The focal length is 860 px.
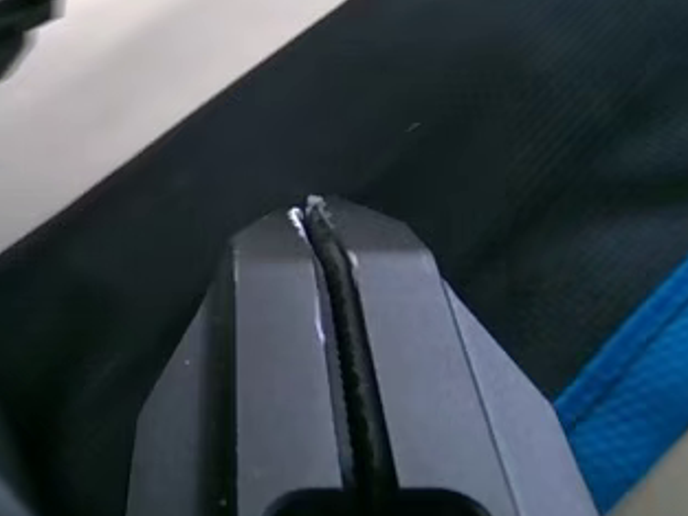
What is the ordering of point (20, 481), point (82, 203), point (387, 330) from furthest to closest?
point (82, 203)
point (20, 481)
point (387, 330)

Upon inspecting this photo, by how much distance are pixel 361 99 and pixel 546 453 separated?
0.252 ft

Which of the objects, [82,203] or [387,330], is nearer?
[387,330]

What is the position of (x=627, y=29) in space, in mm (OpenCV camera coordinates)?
(43, -35, 137)

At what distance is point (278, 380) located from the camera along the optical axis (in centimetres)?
6.5

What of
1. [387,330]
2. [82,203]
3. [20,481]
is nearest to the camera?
[387,330]

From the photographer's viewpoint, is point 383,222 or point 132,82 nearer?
point 383,222

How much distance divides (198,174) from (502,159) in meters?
0.043

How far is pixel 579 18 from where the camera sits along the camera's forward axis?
13.7 centimetres

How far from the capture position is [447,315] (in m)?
0.073

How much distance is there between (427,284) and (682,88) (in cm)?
7.5

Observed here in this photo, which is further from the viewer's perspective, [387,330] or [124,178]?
[124,178]

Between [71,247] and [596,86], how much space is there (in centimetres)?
8.0

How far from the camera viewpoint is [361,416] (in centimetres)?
6.5

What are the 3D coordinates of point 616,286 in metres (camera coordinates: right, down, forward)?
(0.034, 0.003, 0.115)

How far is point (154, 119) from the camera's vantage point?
137mm

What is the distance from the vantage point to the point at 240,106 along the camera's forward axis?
13.4 centimetres

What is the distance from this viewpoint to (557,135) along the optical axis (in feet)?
0.414

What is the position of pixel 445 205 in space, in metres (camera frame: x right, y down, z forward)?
(0.014, -0.007, 0.122)

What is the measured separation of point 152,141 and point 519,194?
0.056m

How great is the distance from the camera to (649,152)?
0.412 feet

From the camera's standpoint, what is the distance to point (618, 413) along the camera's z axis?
10.3cm
